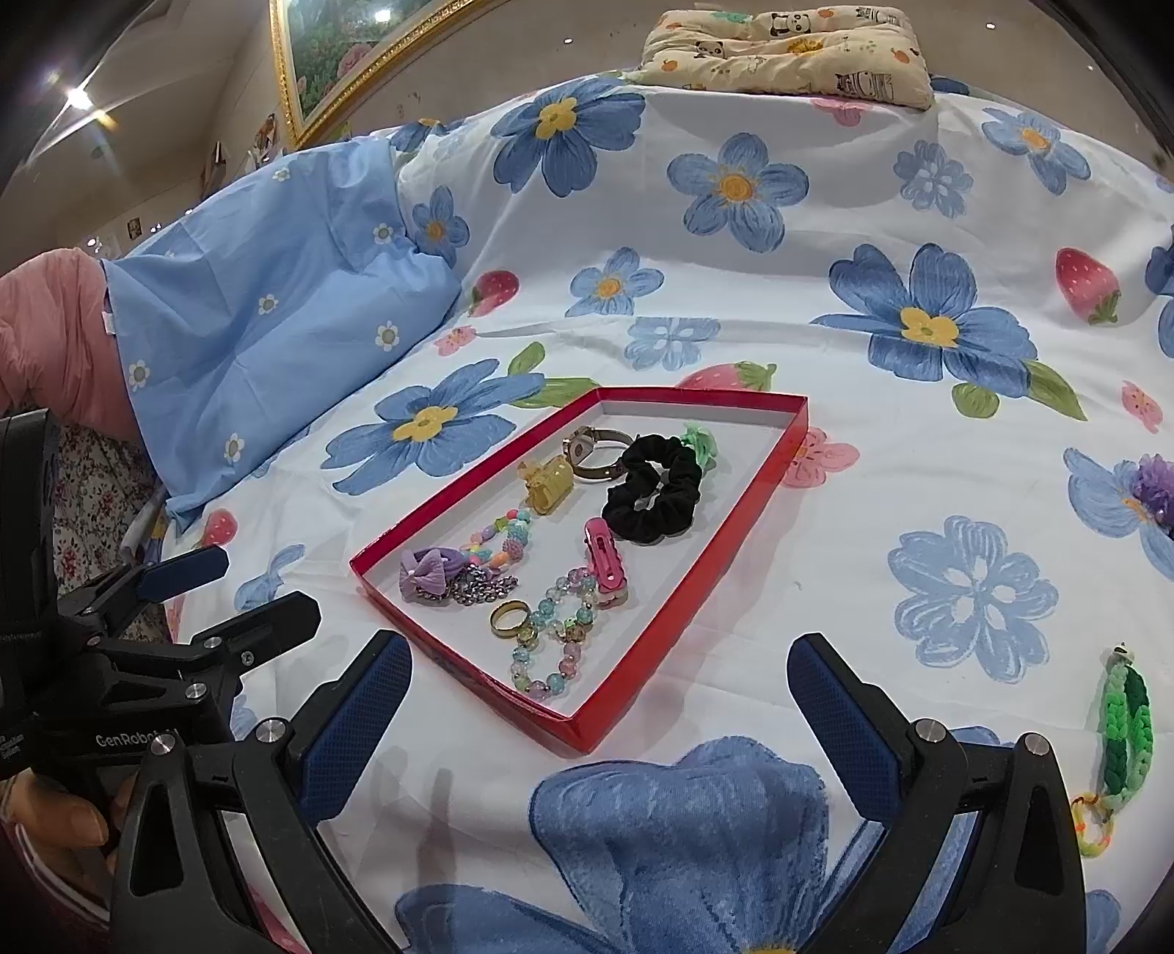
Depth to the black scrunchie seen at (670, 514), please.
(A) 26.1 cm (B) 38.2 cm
A
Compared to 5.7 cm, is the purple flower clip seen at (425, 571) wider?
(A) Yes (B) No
B
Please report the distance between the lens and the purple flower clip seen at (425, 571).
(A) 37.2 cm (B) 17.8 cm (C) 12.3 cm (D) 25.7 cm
D
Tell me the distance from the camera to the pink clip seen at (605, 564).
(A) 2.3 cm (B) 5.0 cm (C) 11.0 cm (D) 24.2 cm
D
